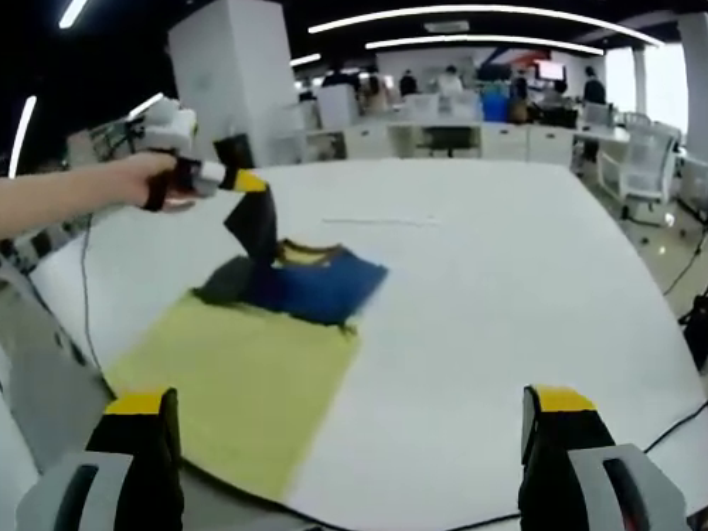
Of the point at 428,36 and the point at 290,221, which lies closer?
the point at 290,221

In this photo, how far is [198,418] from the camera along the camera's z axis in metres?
0.291

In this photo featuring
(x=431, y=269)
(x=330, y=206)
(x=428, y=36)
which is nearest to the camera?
(x=431, y=269)

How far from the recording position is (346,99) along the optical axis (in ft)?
7.855

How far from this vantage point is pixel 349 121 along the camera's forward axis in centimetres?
249.9

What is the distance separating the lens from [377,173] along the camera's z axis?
1030mm

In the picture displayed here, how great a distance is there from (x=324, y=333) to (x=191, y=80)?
3628mm

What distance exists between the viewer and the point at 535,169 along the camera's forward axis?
89.9cm

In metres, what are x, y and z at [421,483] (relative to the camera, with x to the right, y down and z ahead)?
(0.060, 0.194, 0.211)

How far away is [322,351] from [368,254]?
0.245 meters

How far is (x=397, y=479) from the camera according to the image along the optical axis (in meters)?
0.219

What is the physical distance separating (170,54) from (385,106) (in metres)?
3.267

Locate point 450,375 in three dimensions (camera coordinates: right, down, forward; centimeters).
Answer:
(10.9, 12.4, 30.9)

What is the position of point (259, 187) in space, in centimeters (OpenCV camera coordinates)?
(-12.8, -10.6, 38.5)

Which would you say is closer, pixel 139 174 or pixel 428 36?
pixel 139 174

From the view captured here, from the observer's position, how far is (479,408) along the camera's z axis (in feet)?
0.872

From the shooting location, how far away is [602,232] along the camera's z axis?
1.618 feet

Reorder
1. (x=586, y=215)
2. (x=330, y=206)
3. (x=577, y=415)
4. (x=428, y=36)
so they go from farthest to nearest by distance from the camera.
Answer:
1. (x=428, y=36)
2. (x=330, y=206)
3. (x=586, y=215)
4. (x=577, y=415)

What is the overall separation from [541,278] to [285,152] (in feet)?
10.866

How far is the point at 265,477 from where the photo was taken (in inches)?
8.95

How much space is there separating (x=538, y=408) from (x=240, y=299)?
47.9 cm

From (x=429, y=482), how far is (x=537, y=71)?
5610mm

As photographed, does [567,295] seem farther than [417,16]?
No
